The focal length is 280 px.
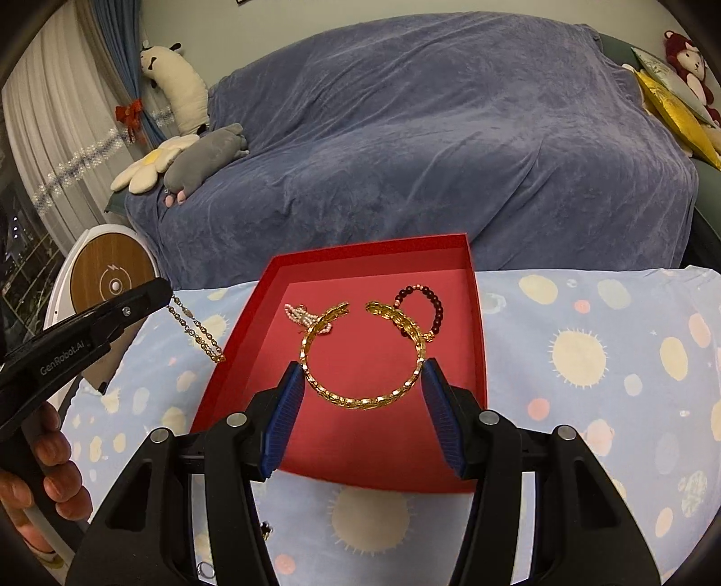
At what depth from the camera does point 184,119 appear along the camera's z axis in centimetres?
120.0

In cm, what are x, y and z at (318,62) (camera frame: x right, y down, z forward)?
(-18.5, -99.3, 88.3)

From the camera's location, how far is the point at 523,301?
257 mm

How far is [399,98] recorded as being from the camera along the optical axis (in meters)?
0.81

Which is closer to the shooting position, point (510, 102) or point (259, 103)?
point (510, 102)

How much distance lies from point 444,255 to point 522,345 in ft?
0.42

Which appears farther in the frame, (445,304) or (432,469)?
(445,304)

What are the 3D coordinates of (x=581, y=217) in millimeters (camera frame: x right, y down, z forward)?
(575, -194, 534)

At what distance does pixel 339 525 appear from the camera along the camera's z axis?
158 mm

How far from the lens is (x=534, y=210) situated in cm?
57.8

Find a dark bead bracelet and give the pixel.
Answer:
(426, 306)

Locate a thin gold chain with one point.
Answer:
[198, 331]

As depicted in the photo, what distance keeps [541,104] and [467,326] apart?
92.9cm

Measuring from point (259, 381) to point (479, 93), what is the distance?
1053mm

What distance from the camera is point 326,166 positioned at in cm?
70.6

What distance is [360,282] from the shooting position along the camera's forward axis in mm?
336

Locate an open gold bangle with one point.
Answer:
(360,355)

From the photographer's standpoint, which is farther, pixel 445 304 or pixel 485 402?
pixel 445 304

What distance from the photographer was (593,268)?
0.57 m

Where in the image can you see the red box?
[474,317]

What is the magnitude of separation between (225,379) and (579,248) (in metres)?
0.82
